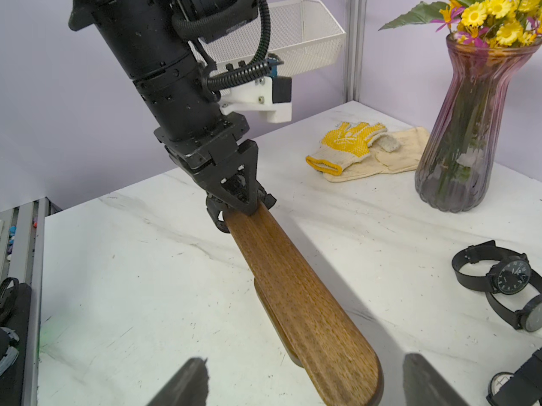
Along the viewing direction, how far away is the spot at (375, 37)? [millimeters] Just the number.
658
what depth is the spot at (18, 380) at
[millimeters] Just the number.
316
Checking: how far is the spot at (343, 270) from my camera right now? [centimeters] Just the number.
36.4
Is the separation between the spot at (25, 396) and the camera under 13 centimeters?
no
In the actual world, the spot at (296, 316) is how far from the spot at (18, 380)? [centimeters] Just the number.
29.3
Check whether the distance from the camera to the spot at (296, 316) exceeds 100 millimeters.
yes
